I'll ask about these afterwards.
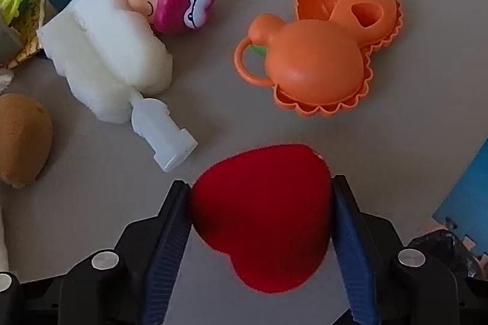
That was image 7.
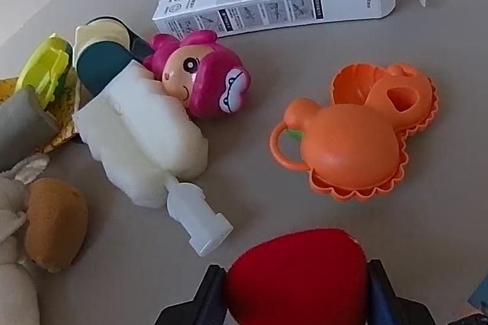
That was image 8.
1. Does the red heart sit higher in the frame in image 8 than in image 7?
no
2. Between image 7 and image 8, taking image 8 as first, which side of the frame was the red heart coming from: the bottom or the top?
the bottom
